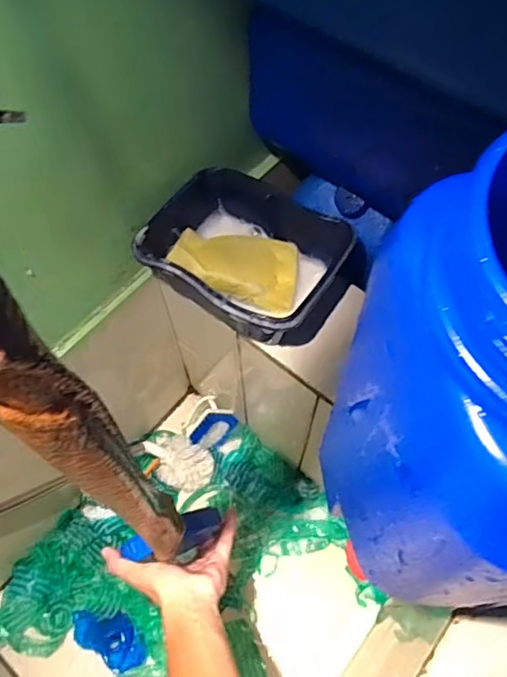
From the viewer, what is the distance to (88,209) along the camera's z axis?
0.526m

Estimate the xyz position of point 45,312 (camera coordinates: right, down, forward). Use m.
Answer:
(-0.219, -0.027, 0.563)

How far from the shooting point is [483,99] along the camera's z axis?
40.5 centimetres

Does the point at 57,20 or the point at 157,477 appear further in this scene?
the point at 157,477

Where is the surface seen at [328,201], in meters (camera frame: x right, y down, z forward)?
(0.090, -0.165, 0.643)

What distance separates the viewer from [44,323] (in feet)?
1.873

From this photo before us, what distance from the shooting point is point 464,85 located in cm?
40.8

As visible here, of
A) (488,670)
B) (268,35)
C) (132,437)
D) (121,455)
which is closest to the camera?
(121,455)

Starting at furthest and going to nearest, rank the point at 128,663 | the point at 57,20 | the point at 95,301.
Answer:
the point at 128,663
the point at 95,301
the point at 57,20

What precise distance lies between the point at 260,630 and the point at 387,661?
186mm

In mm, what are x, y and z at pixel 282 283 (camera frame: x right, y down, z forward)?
(32, -61, 602)

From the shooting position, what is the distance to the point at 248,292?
1.907 ft

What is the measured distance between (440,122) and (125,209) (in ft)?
1.063

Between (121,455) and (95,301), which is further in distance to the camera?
(95,301)

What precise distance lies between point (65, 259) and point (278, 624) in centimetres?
61.7

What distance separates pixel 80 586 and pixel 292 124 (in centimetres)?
71.4

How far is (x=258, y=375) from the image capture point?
925 mm

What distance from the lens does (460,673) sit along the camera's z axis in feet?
1.484

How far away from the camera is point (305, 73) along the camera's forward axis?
1.686 ft

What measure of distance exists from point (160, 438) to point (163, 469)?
0.279 ft

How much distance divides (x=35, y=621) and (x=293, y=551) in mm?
395

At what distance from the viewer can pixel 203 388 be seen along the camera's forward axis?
960 millimetres

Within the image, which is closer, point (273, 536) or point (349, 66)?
point (349, 66)
